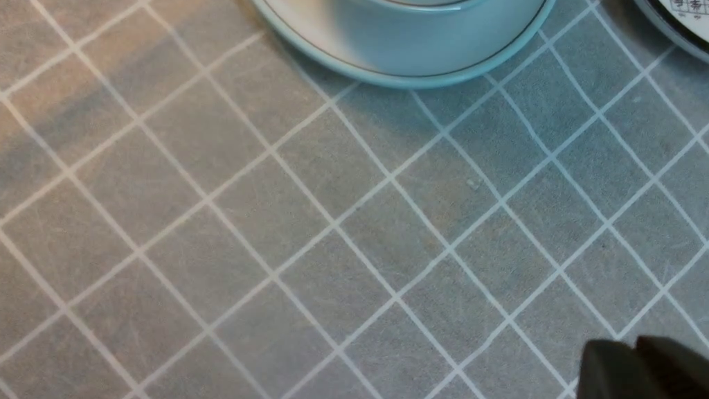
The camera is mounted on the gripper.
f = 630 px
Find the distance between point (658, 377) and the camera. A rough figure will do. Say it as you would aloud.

Nine centimetres.

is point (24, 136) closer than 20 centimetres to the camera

No.

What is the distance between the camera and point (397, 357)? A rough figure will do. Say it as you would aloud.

Thirty-one centimetres.

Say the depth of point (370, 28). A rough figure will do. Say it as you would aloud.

Thirty-two centimetres.

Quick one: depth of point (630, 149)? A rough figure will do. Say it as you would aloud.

Thirty-five centimetres.

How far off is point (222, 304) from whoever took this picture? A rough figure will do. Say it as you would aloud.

Thirty centimetres.

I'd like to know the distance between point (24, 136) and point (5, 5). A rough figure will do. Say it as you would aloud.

Six centimetres.

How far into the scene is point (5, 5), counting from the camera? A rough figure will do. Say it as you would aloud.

Thirty-one centimetres.

